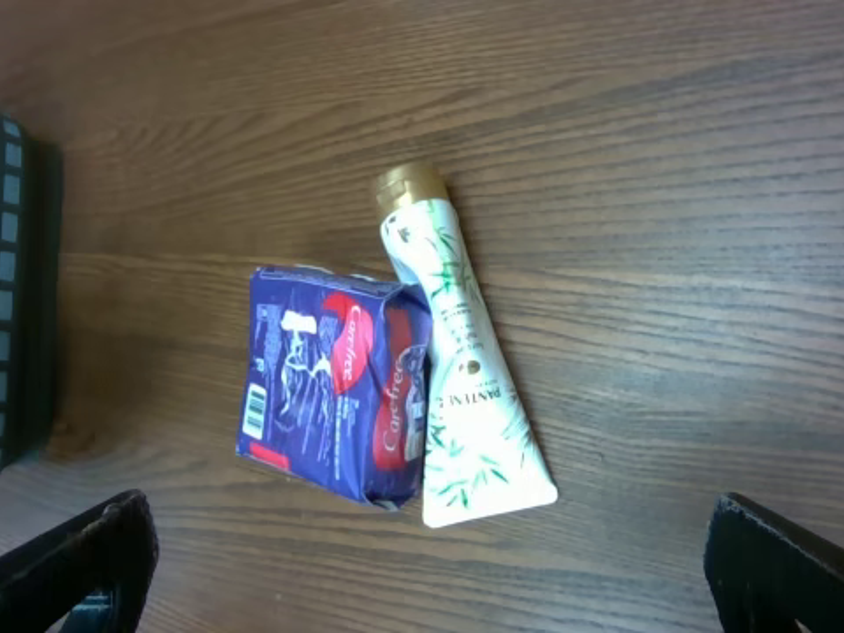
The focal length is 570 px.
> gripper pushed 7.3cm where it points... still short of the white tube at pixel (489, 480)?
Yes.
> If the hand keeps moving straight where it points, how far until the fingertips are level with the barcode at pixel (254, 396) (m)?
0.235m.
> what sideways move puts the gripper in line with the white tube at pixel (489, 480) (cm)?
Right: 3.3cm.
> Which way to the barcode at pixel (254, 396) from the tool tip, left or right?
Left.
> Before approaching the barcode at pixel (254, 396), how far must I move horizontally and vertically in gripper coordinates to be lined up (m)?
Left: 0.112m; down: 0.127m.
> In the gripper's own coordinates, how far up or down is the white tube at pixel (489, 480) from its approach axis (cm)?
Down: 14.5cm.
